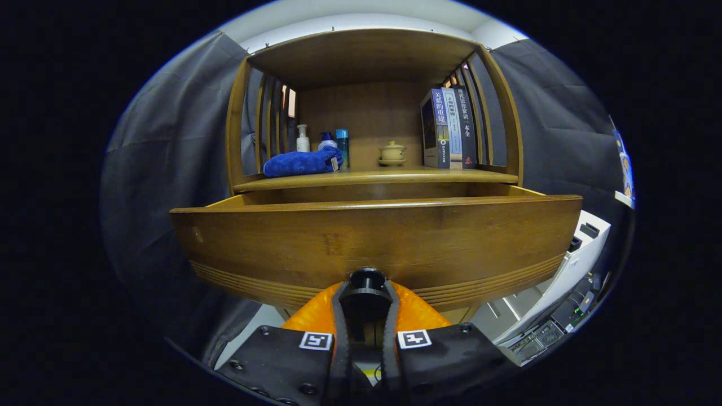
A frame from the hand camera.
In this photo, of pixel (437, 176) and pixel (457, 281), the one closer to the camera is pixel (457, 281).
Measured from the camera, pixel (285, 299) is 16 centimeters away.
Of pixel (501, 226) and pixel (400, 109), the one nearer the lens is pixel (501, 226).
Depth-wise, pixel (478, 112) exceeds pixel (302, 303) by 17 centimeters.
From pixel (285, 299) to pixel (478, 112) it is 57 centimeters.
